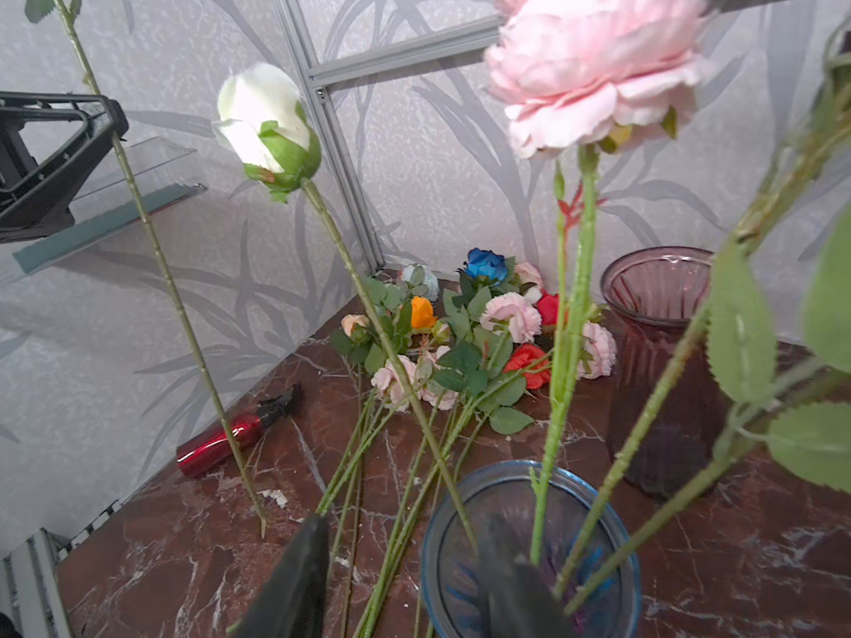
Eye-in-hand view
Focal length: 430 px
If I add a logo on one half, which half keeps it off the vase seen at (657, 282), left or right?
Left.
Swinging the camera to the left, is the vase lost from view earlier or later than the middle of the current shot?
Earlier.
